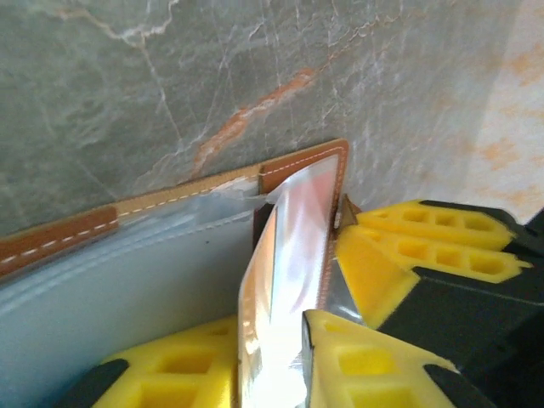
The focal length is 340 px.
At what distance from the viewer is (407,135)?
217 mm

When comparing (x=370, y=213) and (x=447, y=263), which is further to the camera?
(x=370, y=213)

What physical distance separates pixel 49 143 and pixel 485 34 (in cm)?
40.0

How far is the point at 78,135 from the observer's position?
0.058 metres

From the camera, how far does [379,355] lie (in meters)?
0.070

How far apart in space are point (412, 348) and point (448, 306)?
0.182ft

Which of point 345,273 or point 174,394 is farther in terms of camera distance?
point 345,273

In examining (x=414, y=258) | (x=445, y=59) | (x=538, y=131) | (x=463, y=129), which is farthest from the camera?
(x=538, y=131)

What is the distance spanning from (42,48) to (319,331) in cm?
7.5

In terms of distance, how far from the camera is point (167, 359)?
7.1 centimetres

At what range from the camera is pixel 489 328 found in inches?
4.35

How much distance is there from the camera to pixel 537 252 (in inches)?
4.95

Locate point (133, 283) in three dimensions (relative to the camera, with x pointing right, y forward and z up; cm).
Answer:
(-2.8, 7.0, -1.6)

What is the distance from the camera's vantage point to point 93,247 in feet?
0.211

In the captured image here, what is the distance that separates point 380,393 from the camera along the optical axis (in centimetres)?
5.7

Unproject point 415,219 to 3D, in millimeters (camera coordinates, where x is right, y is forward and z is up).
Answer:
(66, 150, -7)

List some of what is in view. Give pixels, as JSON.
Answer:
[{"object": "upright clear sleeve", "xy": [289, 255]}]

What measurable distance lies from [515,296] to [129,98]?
0.121 metres
